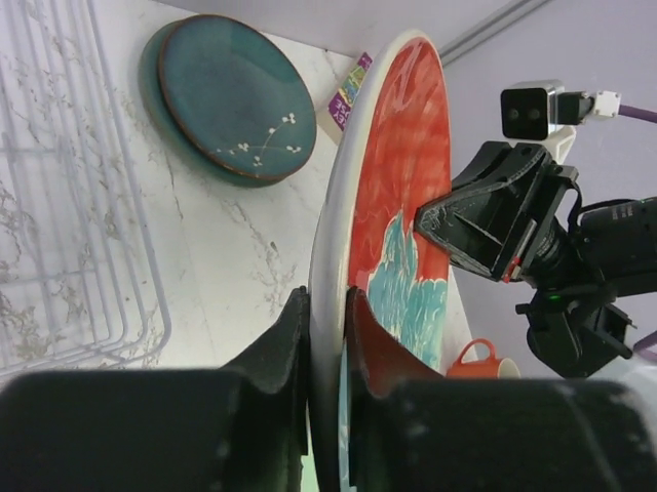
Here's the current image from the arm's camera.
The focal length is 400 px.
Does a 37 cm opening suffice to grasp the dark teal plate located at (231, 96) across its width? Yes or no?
yes
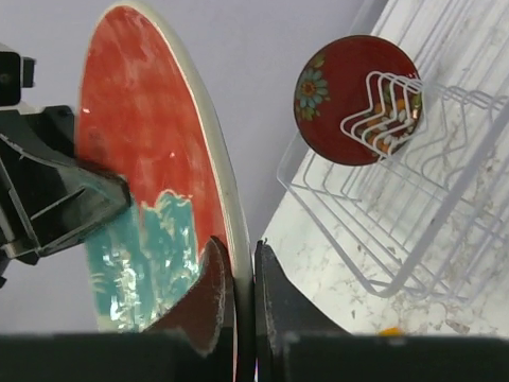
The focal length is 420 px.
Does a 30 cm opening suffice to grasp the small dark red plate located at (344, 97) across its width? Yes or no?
yes
